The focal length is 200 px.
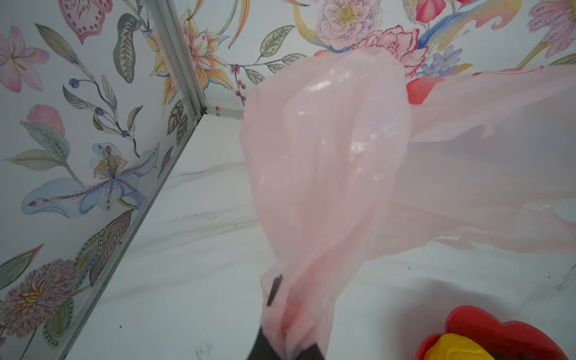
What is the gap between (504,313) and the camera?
325 mm

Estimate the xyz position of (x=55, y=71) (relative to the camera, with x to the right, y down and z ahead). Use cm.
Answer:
(-29.6, -12.5, 26.0)

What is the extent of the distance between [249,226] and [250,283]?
91mm

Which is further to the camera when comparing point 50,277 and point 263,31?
point 263,31

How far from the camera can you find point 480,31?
14.31 inches

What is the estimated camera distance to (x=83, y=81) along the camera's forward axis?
0.294m

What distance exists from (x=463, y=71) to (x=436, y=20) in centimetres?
12.7

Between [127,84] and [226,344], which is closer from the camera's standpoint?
[226,344]

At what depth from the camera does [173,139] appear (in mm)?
517

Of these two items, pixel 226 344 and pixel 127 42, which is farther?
pixel 127 42

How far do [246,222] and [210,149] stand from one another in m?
0.194

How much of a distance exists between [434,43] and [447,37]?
0.020 meters

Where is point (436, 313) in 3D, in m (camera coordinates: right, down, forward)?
(0.241, 0.205, 0.321)

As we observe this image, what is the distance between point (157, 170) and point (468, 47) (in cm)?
69.4

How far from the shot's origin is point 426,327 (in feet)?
1.016

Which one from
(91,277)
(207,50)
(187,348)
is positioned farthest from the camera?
(207,50)

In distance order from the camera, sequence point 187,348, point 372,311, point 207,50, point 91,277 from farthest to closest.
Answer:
point 207,50 → point 91,277 → point 372,311 → point 187,348

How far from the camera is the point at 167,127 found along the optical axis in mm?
488

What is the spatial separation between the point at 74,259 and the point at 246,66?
1.531ft

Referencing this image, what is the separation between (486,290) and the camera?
0.342 metres

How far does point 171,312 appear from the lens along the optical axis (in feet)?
0.999

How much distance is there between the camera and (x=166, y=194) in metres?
0.408

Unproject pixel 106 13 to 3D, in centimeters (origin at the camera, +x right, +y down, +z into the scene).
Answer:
(-27.2, -23.0, 30.7)
